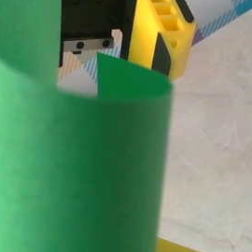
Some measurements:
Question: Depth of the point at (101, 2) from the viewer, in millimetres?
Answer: 242 millimetres

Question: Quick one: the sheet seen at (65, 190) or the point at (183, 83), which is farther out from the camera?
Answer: the point at (183, 83)

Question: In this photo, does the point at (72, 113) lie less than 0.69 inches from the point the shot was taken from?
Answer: no

